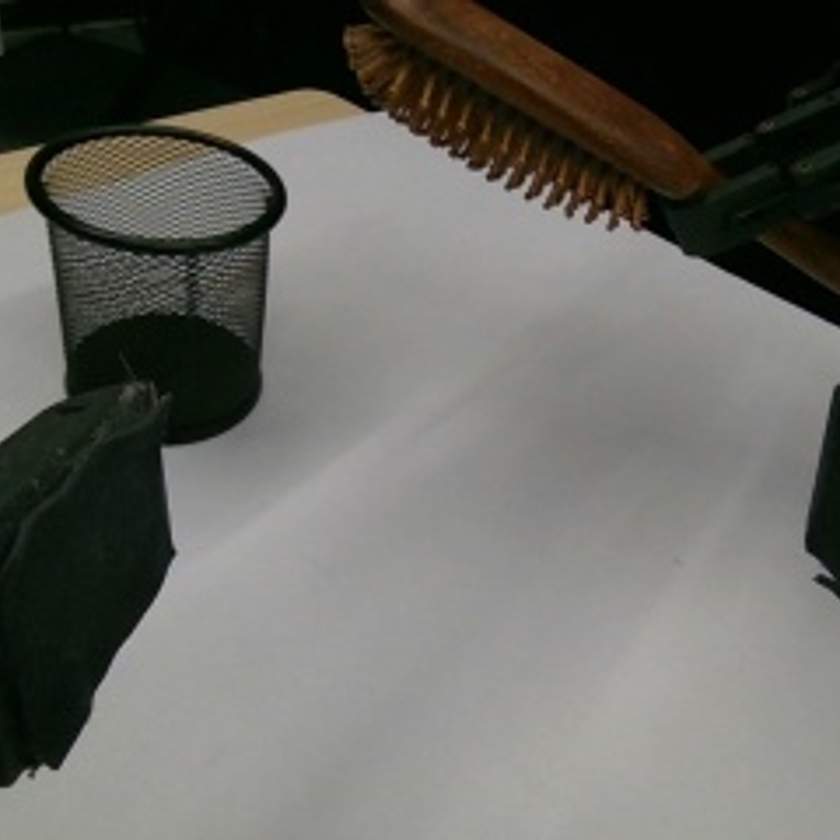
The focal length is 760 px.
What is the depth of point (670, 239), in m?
0.568
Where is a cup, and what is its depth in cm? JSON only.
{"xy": [159, 201], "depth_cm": 32.2}
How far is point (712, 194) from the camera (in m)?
0.279
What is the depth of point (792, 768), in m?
0.270
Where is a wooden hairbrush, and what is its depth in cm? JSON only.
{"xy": [470, 82], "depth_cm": 24.9}
